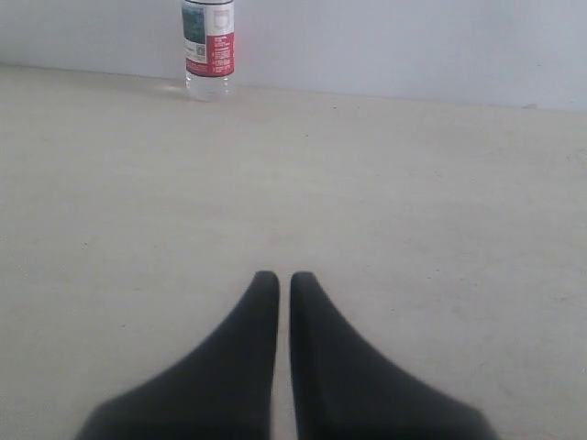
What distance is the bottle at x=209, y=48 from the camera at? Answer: Looks like 0.571m.
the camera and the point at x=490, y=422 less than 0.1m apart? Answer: nope
